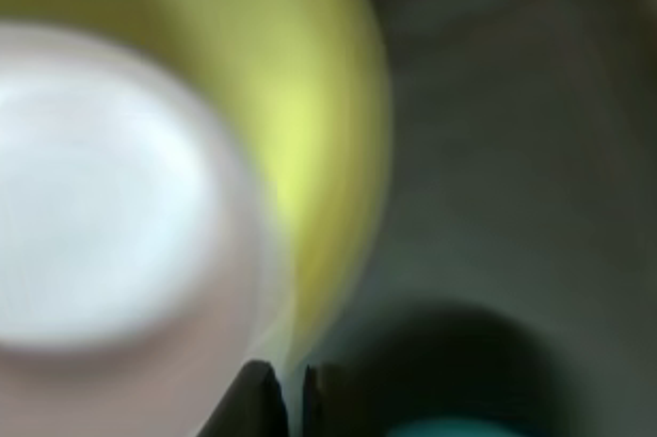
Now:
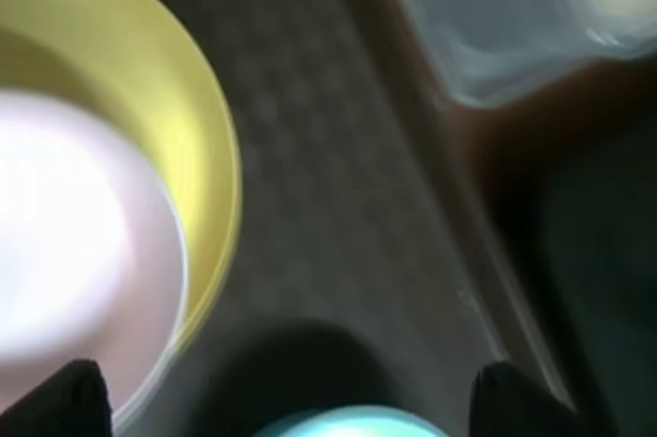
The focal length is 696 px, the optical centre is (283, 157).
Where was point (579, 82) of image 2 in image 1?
out of view
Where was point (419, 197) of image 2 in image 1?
[648, 143]
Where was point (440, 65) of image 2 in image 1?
out of view
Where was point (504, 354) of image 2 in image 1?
out of view
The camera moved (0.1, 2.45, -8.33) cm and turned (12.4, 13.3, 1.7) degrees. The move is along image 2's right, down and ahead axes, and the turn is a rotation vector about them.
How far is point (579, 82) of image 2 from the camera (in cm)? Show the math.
Same point in image 1: out of view, so can't triangulate
Estimated depth ≈ 36.2 cm
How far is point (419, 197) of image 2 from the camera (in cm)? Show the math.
Same point in image 1: (648, 143)
Lens distortion: small
Without the rotation = (648, 143) rotated by (-12.4, -13.3, -1.7) degrees = (467, 283)
Parallax in y = 283 − 197 = 86 px
Pixels from centre = 283 − 157 = 126 px
Depth = (focal length × move down − pixels from centre × move ahead) / parallax = (696 × 2.45 − 126 × (-8.33)) / 86 = (1705.2 − (-1049.58)) / 86 = 2754.78 / 86 = 32.0 cm
